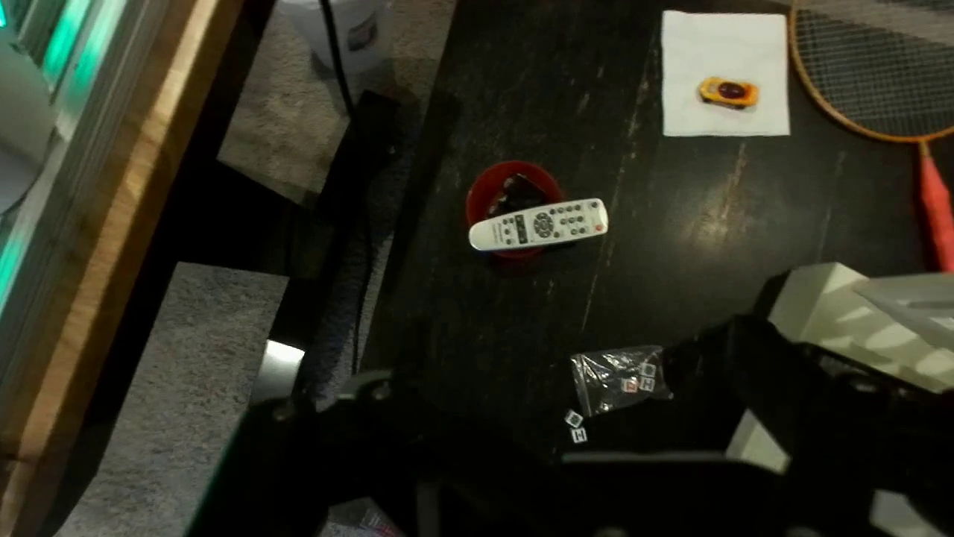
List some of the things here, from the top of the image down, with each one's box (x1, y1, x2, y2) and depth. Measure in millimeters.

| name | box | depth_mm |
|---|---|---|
| orange badminton racket | [789, 0, 954, 272] | 709 |
| white paper napkin | [662, 10, 790, 136] | 703 |
| yellow toy car | [698, 77, 759, 110] | 694 |
| red bowl | [466, 161, 563, 259] | 659 |
| white remote control | [469, 198, 608, 251] | 628 |
| clear plastic bag | [571, 346, 672, 418] | 703 |

